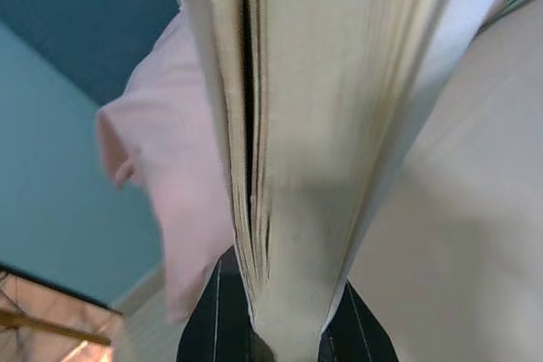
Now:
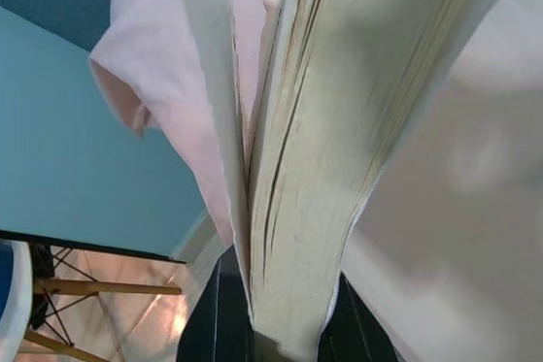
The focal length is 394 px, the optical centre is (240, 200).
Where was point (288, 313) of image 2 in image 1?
moved
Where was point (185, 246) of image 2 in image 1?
[126, 298]
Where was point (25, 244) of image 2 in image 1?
out of view
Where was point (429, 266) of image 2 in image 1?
out of view
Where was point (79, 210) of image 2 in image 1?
[35, 240]
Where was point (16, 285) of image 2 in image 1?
out of view
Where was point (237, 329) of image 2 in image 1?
on the gripper
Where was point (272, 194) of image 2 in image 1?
moved
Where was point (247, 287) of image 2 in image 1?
on the gripper
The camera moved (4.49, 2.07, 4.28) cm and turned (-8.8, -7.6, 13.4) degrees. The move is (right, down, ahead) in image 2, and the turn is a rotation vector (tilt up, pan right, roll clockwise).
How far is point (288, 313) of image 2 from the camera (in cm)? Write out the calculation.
In image 1: it moved, so can't triangulate
Estimated depth ≈ 6.8 cm
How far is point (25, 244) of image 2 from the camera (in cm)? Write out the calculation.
In image 1: out of view, so can't triangulate
Estimated depth ≈ 95.1 cm
